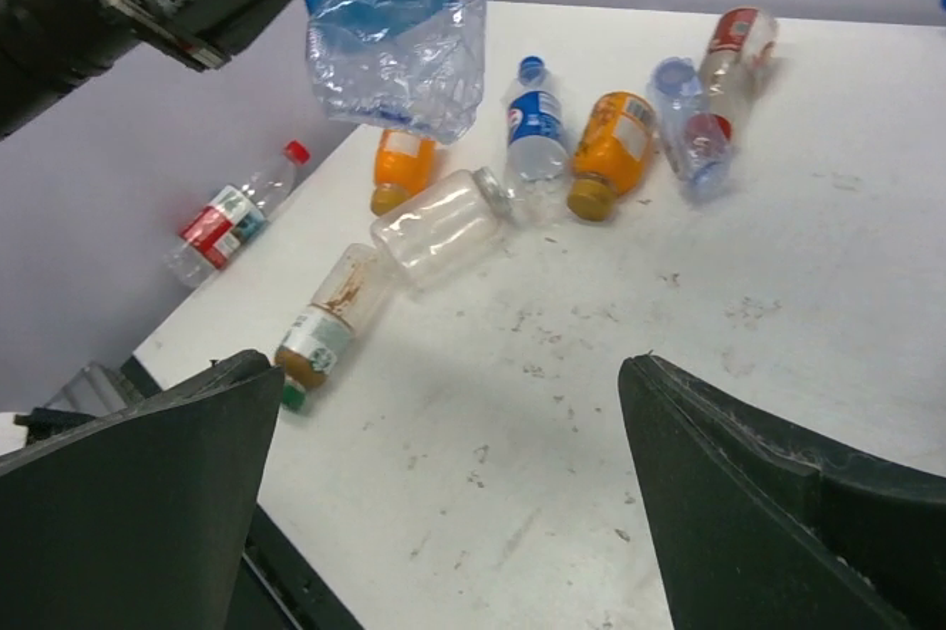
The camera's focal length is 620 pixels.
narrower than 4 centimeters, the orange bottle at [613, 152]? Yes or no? No.
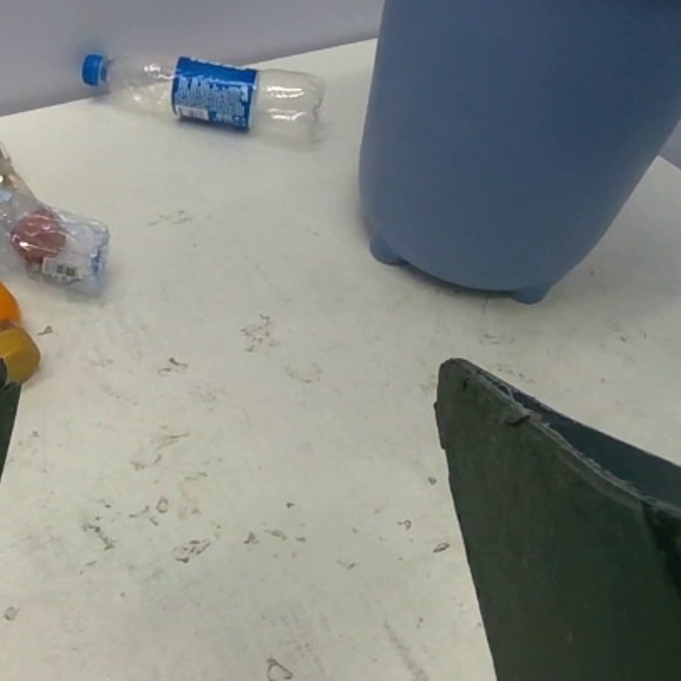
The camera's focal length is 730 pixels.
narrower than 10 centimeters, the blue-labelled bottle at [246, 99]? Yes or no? Yes.
